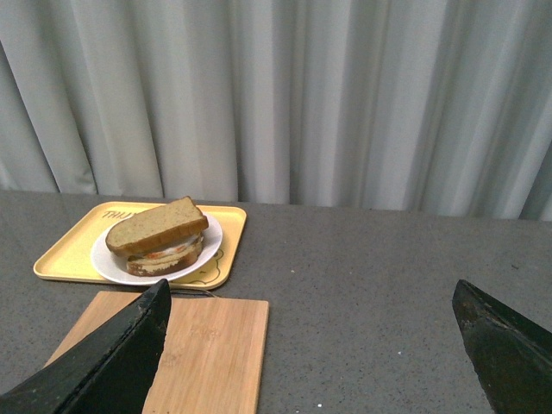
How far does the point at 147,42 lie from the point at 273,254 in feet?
1.408

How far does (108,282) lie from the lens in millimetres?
514

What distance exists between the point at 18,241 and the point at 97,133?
0.805 ft

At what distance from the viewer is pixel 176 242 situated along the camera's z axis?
1.652 ft

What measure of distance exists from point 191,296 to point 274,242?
7.02 inches

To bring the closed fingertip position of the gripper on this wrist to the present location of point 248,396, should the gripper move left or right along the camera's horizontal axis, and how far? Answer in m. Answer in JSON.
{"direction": "left", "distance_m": 0.036}

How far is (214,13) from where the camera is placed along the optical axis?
54.9cm

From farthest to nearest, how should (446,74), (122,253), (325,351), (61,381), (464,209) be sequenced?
(464,209), (446,74), (122,253), (325,351), (61,381)

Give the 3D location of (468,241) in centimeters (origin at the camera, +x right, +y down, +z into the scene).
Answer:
(34.3, 5.3, 60.9)

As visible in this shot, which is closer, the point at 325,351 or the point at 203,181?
the point at 325,351

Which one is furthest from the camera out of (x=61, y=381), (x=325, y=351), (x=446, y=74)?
(x=446, y=74)

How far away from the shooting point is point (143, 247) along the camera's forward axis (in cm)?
48.8

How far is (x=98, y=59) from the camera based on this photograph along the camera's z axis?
57.0 cm

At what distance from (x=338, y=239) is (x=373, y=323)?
0.635 ft

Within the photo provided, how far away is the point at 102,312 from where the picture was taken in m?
0.455

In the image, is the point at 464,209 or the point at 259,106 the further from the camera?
the point at 464,209

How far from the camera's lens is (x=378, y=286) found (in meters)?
0.508

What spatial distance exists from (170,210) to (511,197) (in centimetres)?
64.2

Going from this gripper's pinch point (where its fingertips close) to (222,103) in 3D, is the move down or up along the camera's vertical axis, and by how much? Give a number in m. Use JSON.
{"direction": "up", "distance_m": 0.219}

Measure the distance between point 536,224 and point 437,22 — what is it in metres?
0.422

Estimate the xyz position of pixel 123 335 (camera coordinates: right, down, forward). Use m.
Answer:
(-0.033, 0.027, 0.075)

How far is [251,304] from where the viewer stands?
458mm

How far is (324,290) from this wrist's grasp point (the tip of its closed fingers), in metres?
0.416

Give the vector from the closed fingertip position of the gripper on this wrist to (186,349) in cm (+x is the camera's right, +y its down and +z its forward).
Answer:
(-11.2, 13.8, 29.7)

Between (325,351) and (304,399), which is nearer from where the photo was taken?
(304,399)

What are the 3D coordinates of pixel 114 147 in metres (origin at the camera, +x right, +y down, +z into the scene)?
(-0.316, -0.124, 0.666)

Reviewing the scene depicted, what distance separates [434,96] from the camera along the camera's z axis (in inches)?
23.91
